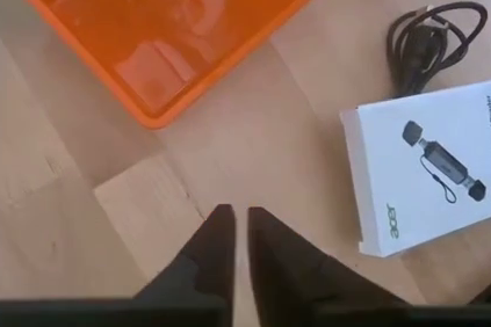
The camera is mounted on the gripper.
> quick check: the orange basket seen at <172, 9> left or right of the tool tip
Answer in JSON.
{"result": "left"}
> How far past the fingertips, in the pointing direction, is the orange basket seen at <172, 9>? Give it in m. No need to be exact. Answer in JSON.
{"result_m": 0.15}
